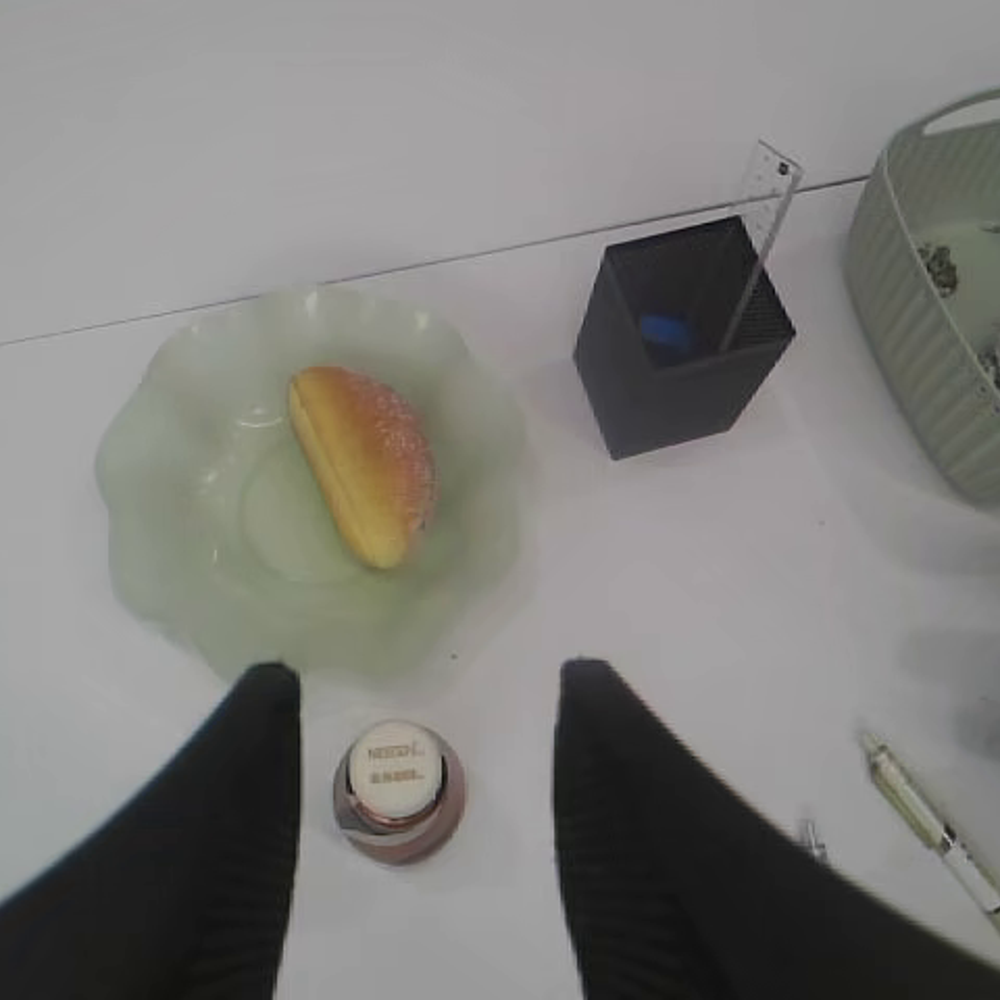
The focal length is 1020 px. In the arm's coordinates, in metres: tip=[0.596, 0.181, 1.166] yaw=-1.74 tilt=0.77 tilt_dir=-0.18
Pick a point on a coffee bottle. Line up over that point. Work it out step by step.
Coffee bottle: at (398, 782)
Going straight down, the gripper lands at: (411, 855)
Error right in the image: about -0.005 m
Error up in the image: about 0.019 m
Image right, in the arm's axes = (cos(yaw), sin(yaw)) = (cos(-1.74), sin(-1.74)) = (-0.168, -0.986)
Image up, in the arm's axes = (-sin(yaw), cos(yaw)) = (0.986, -0.168)
Move = error right * image right + error up * image up = -0.005 * (-0.168, -0.986) + 0.019 * (0.986, -0.168) = (0.020, 0.002) m
Target = tip + move = (0.596, 0.181) + (0.020, 0.002) = (0.616, 0.183) m
Length of the move = sqrt(0.020^2 + 0.002^2) = 0.02010 m
Lined up already (within 0.02 m)? 0.02010 >= 0.02, so no
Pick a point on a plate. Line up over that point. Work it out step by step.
Plate: at (161, 503)
Going straight down, the gripper lands at: (411, 855)
Error right in the image: about -0.130 m
Error up in the image: about 0.171 m
Image right, in the arm's axes = (cos(yaw), sin(yaw)) = (cos(-1.74), sin(-1.74)) = (-0.168, -0.986)
Image up, in the arm's axes = (-sin(yaw), cos(yaw)) = (0.986, -0.168)
Move = error right * image right + error up * image up = -0.130 * (-0.168, -0.986) + 0.171 * (0.986, -0.168) = (0.190, 0.099) m
Target = tip + move = (0.596, 0.181) + (0.190, 0.099) = (0.786, 0.280) m
Length of the move = sqrt(0.190^2 + 0.099^2) = 0.214 m
Lined up already (within 0.02 m)? 0.214 >= 0.02, so no
